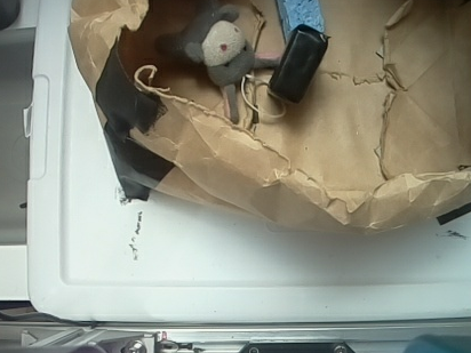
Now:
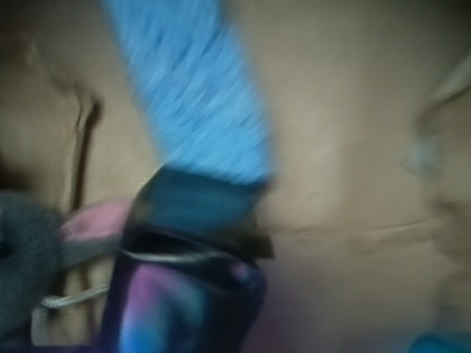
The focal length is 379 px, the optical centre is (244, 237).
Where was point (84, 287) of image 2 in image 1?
[254, 80]
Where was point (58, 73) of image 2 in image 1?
[252, 9]
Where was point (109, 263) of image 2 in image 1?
[264, 73]
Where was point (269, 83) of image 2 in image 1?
[326, 20]
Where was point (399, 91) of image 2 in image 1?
[375, 27]
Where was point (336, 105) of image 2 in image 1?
[350, 29]
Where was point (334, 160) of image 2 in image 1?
[348, 48]
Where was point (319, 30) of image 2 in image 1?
[346, 3]
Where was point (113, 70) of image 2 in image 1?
[271, 10]
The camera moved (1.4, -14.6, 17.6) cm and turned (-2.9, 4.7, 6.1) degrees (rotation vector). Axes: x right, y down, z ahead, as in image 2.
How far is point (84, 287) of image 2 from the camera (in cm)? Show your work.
In image 1: (254, 80)
Lens distortion: small
Without the rotation = (254, 80) rotated by (2.9, -4.7, -6.1) degrees = (205, 58)
Disparity in y = 58 - 287 = -229 px
Pixels from centre = 58 - 237 = -179 px
Depth = (focal length * move down - pixels from centre * move ahead) / disparity = (379 * (-14.6) - (-179) * 17.6) / (-229) = (-5533.4 - (-3150.4)) / (-229) = -2383 / (-229) = 10.4 cm
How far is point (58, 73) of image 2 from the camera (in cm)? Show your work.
In image 1: (252, 9)
Lens distortion: too large to triangulate
Depth: about 10.1 cm
